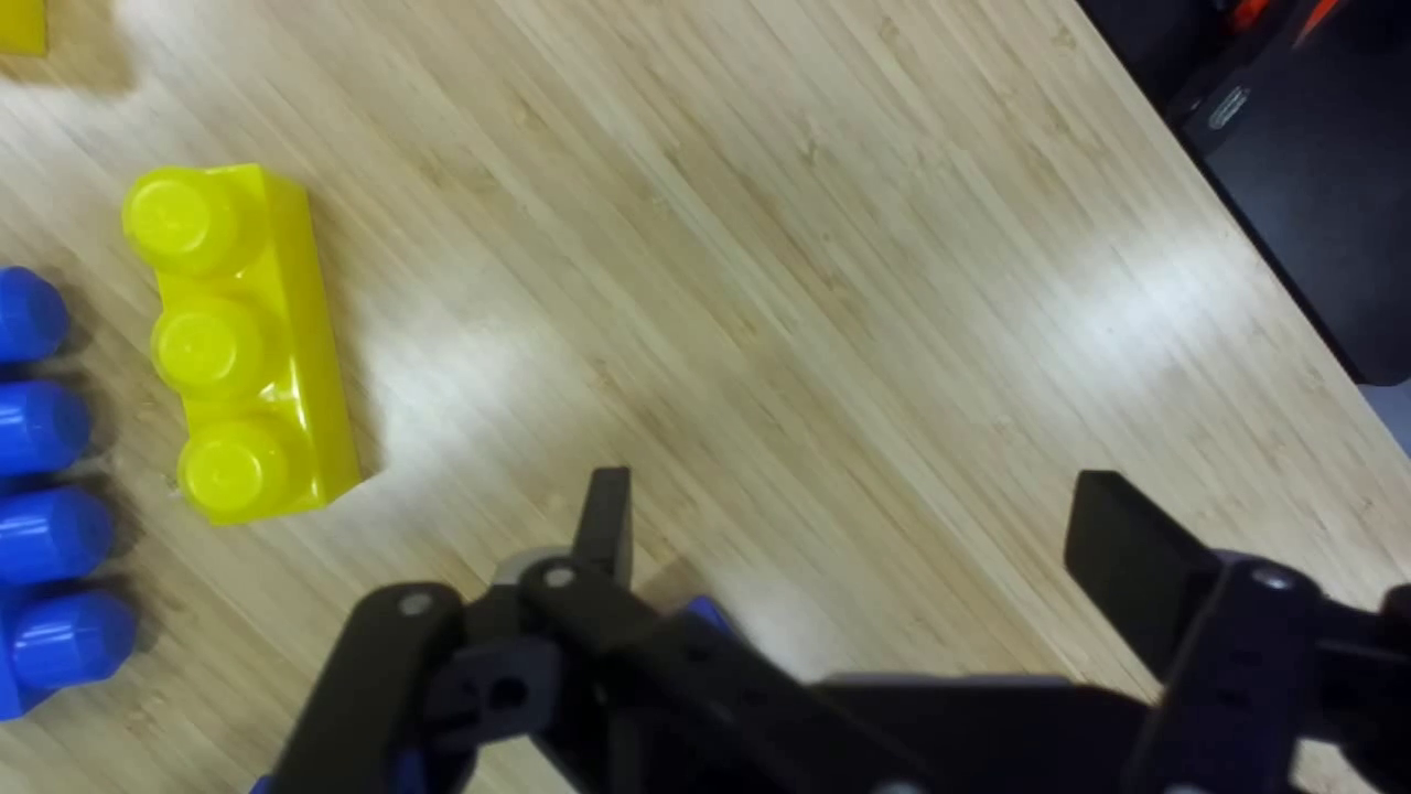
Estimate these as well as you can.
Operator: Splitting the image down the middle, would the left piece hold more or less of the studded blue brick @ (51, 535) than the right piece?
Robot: more
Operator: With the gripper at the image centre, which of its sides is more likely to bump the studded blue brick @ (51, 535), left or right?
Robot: left
